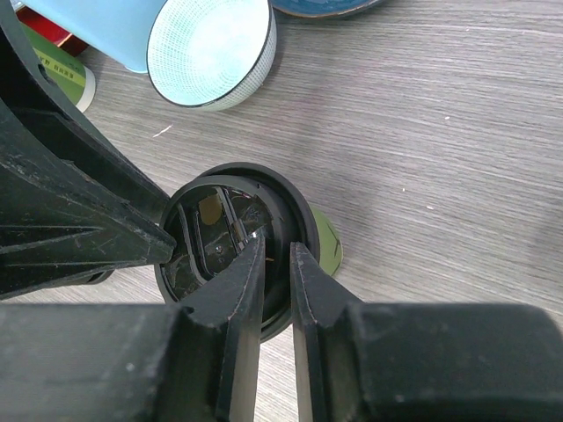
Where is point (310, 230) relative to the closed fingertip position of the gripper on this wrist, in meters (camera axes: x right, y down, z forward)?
(0.015, -0.009, 0.003)

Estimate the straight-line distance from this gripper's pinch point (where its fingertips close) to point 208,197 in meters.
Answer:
0.043

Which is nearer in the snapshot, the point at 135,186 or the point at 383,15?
the point at 135,186

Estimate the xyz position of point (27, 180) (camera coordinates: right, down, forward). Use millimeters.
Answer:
(-84, -10, 112)

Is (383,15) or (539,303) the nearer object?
(539,303)

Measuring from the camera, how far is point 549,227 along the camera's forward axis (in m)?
0.209

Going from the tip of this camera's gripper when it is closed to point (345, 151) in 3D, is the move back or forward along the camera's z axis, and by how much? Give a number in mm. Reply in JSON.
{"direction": "forward", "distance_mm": 116}

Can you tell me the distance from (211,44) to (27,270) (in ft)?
0.802

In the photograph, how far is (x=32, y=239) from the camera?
0.407 ft

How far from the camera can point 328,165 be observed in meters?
0.270

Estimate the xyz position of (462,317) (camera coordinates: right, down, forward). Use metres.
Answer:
(0.018, 0.011, 0.034)

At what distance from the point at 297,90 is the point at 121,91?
0.683ft

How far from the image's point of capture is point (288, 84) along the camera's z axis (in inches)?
11.51

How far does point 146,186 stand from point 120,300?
0.219 metres

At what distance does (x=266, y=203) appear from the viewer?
0.149m

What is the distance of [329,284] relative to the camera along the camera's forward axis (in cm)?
9.6

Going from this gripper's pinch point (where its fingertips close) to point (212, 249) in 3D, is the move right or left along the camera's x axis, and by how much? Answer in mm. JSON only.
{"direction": "left", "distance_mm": 30}

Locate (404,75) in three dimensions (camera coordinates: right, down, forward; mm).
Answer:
(90, -101, 255)

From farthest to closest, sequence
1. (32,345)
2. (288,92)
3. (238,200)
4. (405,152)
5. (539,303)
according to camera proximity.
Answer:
1. (288,92)
2. (405,152)
3. (539,303)
4. (238,200)
5. (32,345)

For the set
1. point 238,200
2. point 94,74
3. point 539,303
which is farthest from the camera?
point 94,74

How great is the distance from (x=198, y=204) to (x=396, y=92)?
0.176 metres

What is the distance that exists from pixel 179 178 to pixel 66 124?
0.193m

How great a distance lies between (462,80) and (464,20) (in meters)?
0.045

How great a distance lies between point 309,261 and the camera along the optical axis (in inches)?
4.61

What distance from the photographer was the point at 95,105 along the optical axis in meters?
0.387

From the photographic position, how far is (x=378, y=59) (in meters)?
0.264
